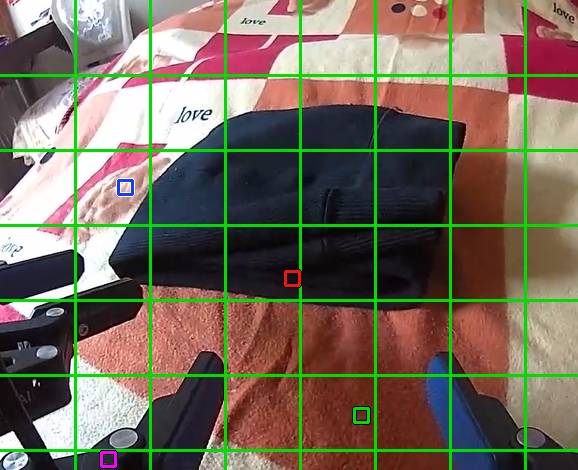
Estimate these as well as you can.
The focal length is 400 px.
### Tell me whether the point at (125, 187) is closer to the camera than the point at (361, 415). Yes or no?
no

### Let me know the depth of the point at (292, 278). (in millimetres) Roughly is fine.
204

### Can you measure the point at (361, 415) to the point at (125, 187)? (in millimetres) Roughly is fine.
313

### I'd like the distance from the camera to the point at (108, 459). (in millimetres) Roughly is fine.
67

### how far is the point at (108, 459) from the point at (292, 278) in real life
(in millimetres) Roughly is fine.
145

